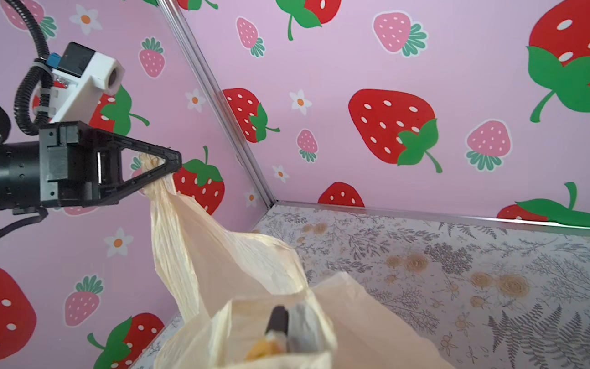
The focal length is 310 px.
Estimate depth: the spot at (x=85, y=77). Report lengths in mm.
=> 281 mm.
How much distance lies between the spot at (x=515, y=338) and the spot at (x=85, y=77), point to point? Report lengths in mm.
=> 588 mm.
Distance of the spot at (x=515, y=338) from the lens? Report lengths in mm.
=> 433 mm.
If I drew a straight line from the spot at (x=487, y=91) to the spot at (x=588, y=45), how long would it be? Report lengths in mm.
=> 126 mm.
